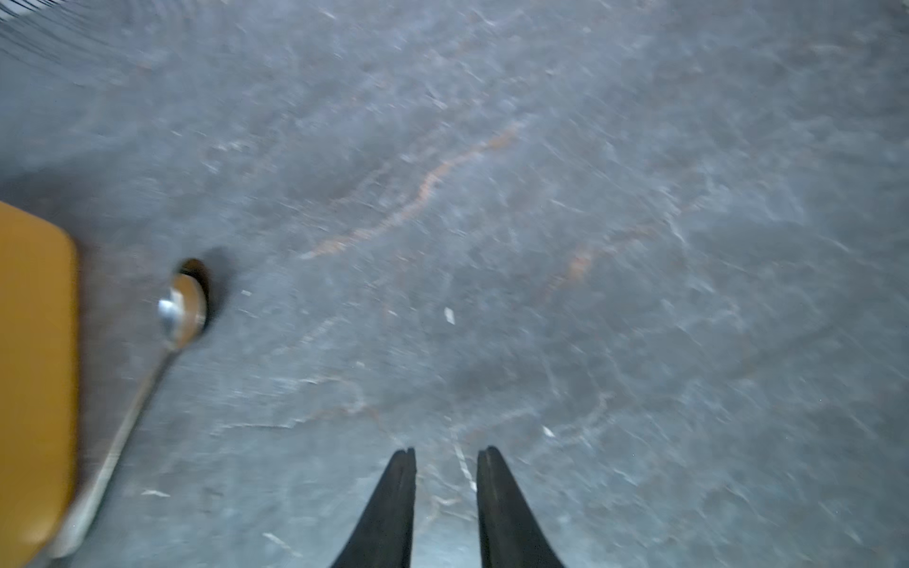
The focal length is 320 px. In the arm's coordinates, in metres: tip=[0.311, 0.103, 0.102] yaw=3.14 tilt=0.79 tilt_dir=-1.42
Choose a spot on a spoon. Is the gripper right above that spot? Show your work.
Spoon: pixel (181, 306)
Spot straight below the gripper: (472, 431)
Gap right in the image ≈ -0.184 m
Gap up in the image ≈ 0.068 m
Image right, in the arm's axes = (cos(yaw), sin(yaw)) = (cos(3.14), sin(3.14)) = (-1.000, 0.002)
Image up, in the arm's axes = (-sin(yaw), cos(yaw)) = (-0.002, -1.000)
Move = gap right × image right + gap up × image up = -0.184 × (-1.000, 0.002) + 0.068 × (-0.002, -1.000) = (0.184, -0.068) m
New position = tip + move = (0.311, 0.103) + (0.184, -0.068) = (0.495, 0.035) m
Length of the move = √(0.184² + (-0.068)²) = 0.196 m
Lined up (within 0.02 m)? 0.196 ≥ 0.02, so no
